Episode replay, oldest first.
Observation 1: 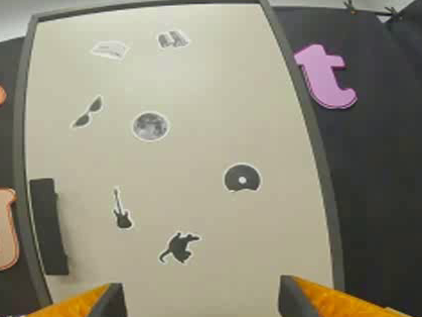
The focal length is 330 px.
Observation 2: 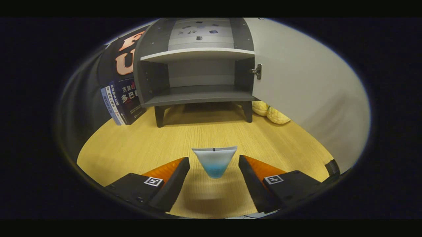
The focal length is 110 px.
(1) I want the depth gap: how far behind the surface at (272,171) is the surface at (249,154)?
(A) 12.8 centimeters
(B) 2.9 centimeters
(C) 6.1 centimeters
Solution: (A)
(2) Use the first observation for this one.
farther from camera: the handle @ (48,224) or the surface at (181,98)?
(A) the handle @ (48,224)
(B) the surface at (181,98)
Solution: (B)
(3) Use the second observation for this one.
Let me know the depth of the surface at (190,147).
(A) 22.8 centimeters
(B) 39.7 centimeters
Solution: (A)
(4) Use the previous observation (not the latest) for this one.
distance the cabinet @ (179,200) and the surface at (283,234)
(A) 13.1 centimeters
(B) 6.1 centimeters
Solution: (A)
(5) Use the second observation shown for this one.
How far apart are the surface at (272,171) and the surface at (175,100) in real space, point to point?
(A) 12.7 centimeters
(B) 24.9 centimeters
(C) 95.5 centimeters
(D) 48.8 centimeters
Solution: (B)
